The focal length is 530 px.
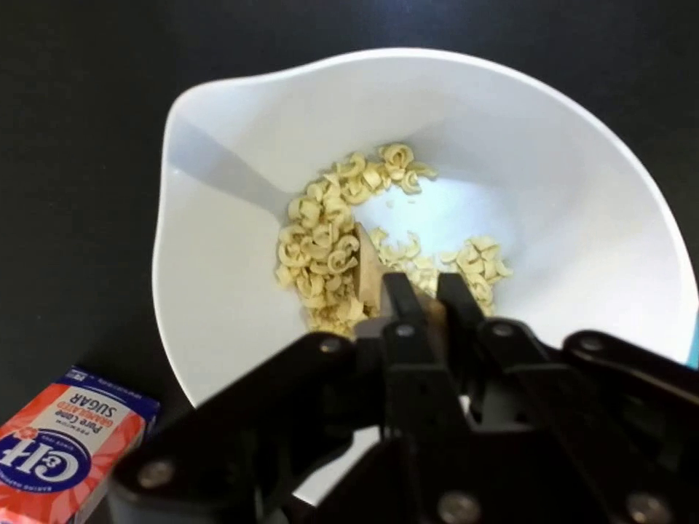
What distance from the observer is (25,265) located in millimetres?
505

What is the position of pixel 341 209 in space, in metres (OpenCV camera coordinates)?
(-0.006, -0.039, 0.403)

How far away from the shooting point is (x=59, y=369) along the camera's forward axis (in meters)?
0.537

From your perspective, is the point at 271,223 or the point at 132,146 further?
the point at 132,146

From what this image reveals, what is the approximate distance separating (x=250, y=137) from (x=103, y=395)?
32.2cm

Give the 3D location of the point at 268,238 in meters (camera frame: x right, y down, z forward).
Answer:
(-0.061, -0.018, 0.401)

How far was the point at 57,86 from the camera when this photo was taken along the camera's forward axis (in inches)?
17.66

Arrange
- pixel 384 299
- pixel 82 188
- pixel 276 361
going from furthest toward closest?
pixel 82 188, pixel 384 299, pixel 276 361

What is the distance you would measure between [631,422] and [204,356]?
10.37 inches

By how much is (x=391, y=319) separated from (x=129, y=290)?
1.381 feet

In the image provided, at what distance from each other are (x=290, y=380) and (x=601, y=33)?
1.263 ft

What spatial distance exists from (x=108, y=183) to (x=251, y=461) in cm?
43.9

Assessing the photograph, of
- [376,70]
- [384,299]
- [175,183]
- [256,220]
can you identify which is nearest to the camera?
[384,299]

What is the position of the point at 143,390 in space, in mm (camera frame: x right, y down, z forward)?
(-207, 129, 530)

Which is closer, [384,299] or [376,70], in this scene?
[384,299]

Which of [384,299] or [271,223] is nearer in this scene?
[384,299]

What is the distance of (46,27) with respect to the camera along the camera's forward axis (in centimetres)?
43.6

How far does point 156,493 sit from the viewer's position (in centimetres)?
7.9

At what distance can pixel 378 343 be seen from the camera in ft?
0.431

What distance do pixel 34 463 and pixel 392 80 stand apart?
0.385 metres

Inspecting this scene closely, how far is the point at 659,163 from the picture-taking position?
405 mm

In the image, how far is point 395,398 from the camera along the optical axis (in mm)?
97

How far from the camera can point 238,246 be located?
369mm
